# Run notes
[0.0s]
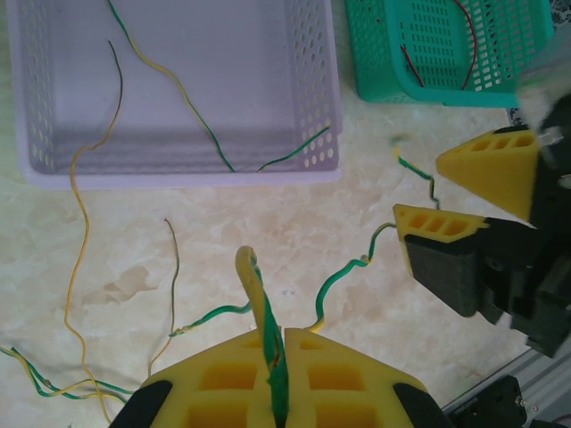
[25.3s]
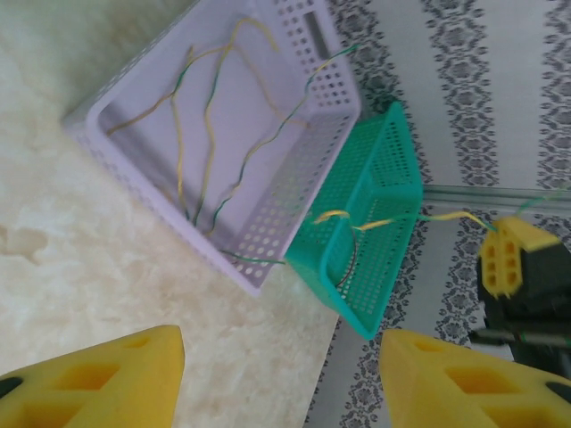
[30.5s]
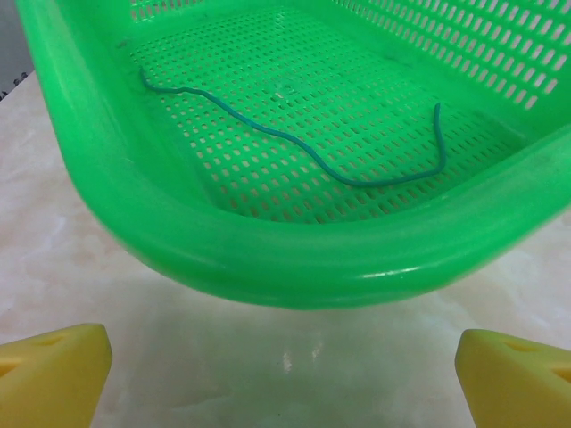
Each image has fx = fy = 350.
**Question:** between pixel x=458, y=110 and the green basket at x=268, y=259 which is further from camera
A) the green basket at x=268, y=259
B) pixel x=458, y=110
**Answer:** B

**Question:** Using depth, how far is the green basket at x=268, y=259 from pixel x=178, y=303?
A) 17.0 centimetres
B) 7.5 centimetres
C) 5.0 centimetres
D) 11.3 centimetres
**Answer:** D

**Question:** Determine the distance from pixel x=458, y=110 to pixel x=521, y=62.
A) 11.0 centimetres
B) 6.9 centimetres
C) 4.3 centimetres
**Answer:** C

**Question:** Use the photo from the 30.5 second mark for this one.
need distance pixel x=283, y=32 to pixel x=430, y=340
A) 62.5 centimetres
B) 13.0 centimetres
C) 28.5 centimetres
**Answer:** C

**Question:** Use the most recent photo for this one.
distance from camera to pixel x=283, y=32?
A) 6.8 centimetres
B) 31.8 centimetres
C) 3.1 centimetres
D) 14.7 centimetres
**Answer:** B

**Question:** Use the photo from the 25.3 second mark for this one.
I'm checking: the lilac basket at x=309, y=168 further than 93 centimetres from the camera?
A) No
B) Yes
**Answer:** A

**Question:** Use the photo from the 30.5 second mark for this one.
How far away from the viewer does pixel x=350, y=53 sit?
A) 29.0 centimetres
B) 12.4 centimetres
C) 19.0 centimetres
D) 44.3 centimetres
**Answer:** A

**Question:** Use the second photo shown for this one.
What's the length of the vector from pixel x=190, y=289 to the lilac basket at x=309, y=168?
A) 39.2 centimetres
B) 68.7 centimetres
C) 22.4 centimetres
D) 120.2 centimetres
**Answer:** C

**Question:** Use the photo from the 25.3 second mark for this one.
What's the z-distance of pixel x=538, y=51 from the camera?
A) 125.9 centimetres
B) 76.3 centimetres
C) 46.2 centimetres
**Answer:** C

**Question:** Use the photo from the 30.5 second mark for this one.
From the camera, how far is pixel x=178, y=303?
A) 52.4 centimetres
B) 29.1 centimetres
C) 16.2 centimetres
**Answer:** C

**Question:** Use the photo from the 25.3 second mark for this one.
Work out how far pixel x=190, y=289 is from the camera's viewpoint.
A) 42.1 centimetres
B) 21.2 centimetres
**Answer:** A

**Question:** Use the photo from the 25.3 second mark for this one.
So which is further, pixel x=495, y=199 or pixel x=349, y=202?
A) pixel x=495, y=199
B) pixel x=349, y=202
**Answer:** A

